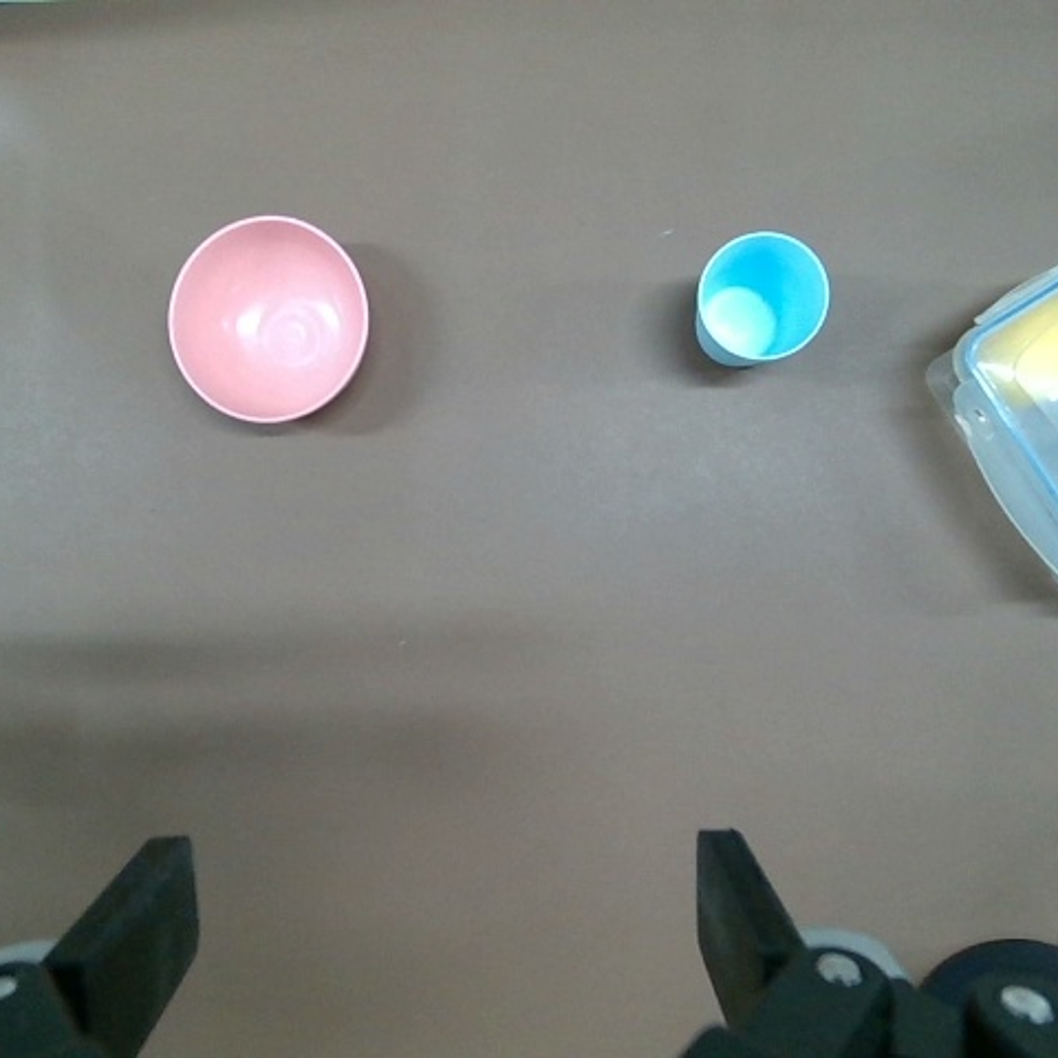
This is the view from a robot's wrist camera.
Hit the pink bowl at pixel x=267, y=314 from its right side, as seen in the image: would it move toward the picture's middle?
No.
Because of the blue cup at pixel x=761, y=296, which side of the frame is the risky lane, right or left?
Right.
If the blue cup gets towed away from the middle of the image, which side goes first, left or right?
Right.
